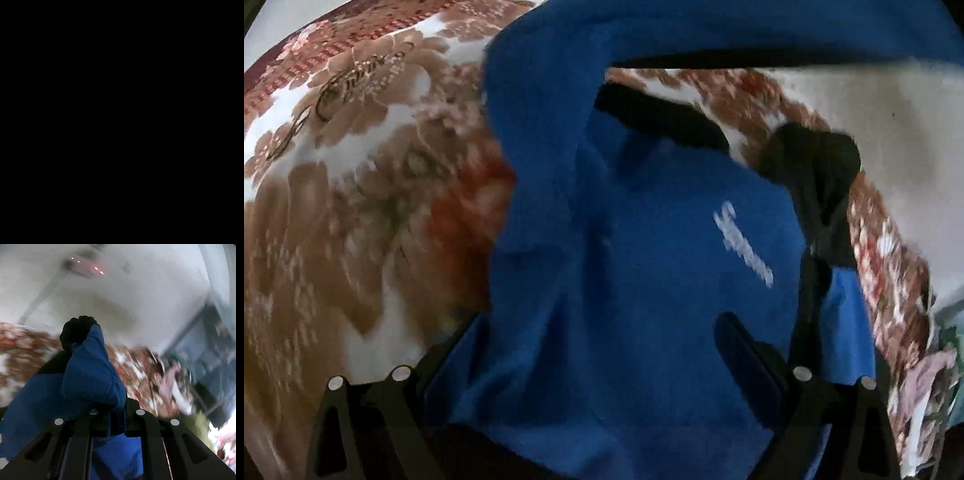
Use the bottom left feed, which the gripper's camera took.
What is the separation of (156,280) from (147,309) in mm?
231

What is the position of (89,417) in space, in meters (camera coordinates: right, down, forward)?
(-0.021, 0.040, 0.072)

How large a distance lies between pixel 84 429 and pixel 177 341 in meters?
1.353

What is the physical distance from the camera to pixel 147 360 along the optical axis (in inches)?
40.74

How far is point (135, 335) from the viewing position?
2.883ft

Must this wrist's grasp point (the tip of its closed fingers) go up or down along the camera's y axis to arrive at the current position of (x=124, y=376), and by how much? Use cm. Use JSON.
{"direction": "down", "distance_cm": 6.1}

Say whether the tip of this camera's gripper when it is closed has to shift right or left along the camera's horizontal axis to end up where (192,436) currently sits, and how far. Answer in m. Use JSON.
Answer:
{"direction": "right", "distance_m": 0.048}

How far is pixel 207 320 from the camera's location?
1.040 meters

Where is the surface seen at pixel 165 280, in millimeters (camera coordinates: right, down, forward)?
(325, -561, 571)

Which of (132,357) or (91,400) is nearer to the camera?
(91,400)

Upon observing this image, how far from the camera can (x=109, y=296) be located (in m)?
0.548

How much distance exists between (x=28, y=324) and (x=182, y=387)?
1391 mm

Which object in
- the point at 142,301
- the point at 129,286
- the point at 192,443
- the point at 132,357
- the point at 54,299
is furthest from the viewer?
the point at 132,357

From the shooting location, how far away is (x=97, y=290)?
48.9cm

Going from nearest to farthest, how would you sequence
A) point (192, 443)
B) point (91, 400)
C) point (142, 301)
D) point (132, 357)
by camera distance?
point (192, 443)
point (91, 400)
point (142, 301)
point (132, 357)

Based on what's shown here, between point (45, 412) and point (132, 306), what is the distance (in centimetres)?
72.0

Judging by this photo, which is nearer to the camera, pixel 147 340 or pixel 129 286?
pixel 129 286

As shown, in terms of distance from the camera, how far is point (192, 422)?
0.574 meters

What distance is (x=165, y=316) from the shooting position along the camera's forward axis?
850 mm

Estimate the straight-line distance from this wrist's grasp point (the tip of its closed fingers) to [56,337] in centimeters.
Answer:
52.6

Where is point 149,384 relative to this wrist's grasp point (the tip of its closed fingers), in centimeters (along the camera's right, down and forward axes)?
(25.7, 14.9, 74.7)

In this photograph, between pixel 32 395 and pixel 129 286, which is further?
pixel 129 286

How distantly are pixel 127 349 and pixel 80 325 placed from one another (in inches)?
30.29

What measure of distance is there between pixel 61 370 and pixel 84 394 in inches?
2.14

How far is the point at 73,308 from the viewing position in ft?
1.669

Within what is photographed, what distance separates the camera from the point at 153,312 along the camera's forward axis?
2.527ft

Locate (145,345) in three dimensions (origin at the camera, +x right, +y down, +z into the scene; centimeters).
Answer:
(26.4, -16.0, 102.7)
